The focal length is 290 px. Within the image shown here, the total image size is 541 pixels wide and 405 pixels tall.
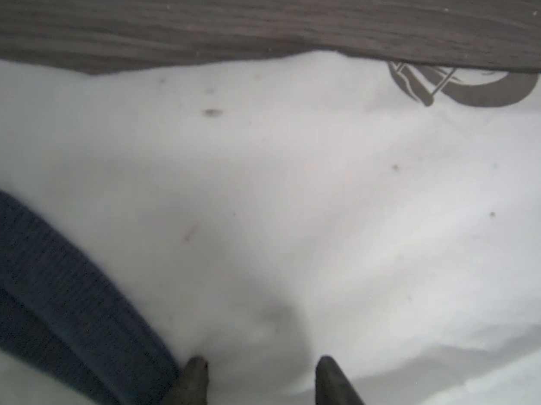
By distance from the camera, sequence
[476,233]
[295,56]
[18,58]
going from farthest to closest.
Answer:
[476,233] → [295,56] → [18,58]

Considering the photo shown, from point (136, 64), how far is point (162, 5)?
0.78 inches

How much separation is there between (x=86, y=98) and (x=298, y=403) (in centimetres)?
11.8

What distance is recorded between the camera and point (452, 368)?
119 mm

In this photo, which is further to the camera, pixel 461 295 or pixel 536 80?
pixel 536 80

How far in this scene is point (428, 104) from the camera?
0.404ft

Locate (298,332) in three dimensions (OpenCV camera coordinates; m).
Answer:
(0.010, 0.044, 0.104)

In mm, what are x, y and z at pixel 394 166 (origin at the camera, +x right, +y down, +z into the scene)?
(47, -13, 115)

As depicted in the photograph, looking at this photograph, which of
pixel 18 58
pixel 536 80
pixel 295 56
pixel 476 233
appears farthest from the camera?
pixel 536 80

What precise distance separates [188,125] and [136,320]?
0.196ft

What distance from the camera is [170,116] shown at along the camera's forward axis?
0.301 feet

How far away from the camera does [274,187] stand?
101mm

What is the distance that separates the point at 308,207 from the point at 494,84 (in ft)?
0.351

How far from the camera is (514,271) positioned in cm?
13.1

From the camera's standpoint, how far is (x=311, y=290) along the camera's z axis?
10.5 cm

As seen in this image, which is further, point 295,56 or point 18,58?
point 295,56

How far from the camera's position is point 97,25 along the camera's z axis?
86 millimetres

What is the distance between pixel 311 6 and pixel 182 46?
0.049 m

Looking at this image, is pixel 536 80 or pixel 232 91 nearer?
pixel 232 91

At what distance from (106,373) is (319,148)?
0.315 feet

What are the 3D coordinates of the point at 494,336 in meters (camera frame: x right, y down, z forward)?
(0.095, 0.053, 0.126)

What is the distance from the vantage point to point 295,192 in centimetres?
10.3

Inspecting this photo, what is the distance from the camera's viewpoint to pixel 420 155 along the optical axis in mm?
119
